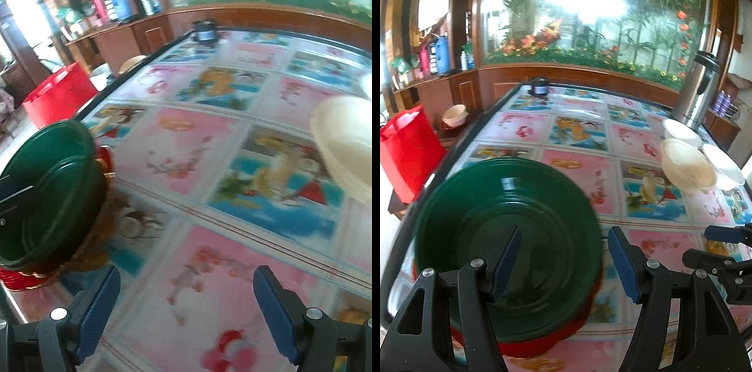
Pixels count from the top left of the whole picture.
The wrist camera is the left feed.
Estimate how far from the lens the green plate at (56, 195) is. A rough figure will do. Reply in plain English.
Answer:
Around 10 inches.
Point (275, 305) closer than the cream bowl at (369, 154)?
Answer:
Yes
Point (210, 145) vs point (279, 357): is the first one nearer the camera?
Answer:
No
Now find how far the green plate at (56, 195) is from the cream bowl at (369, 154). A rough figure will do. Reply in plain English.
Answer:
Close to 15 inches.
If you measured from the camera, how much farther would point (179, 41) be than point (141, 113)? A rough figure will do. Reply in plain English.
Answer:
8 inches behind.
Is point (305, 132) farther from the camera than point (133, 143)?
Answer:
No
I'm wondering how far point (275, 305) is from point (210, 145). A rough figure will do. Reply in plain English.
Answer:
The distance is about 8 inches.
